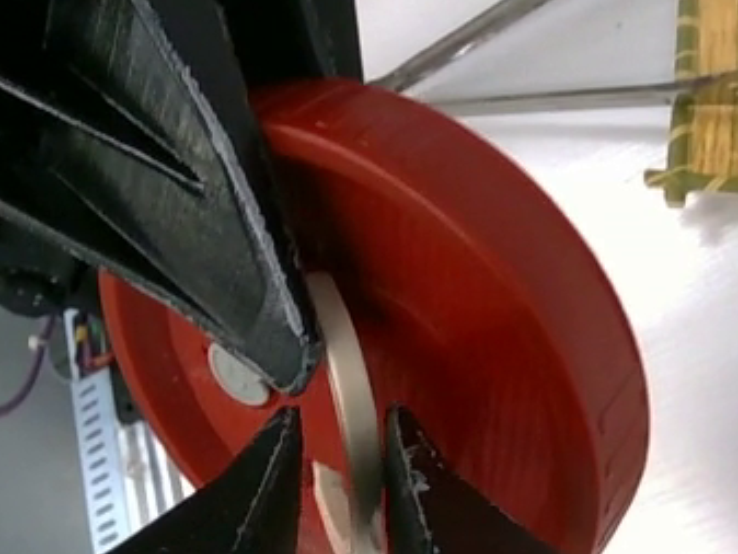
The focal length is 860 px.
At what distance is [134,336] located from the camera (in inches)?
7.43

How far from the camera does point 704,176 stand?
1.259 ft

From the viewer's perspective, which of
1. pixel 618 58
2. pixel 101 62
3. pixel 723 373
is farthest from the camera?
pixel 618 58

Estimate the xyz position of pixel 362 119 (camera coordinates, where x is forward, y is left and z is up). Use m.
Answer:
(0.134, 0.001, 0.024)

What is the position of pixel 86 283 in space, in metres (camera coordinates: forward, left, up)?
(0.544, 0.180, -0.004)

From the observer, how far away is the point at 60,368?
0.640m

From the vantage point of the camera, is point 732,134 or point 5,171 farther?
point 732,134

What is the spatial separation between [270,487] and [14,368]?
0.629 metres

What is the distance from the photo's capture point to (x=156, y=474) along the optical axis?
1.832 feet

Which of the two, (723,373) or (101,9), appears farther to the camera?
(723,373)

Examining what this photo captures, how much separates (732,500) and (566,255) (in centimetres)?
28.4

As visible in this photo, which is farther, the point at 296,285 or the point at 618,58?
the point at 618,58

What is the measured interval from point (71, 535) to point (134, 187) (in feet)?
1.670

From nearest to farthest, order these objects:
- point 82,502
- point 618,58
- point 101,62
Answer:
point 101,62 → point 618,58 → point 82,502

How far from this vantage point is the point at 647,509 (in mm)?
383

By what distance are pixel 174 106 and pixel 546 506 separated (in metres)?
0.089

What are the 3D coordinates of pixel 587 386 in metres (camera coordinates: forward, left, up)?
(0.125, -0.032, -0.016)

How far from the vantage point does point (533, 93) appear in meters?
0.468

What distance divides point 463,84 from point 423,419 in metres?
0.368

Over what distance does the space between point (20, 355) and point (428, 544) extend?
0.652 metres

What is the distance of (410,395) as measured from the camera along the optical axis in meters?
0.157

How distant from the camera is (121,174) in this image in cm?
15.2

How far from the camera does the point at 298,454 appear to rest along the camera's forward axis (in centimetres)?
12.0
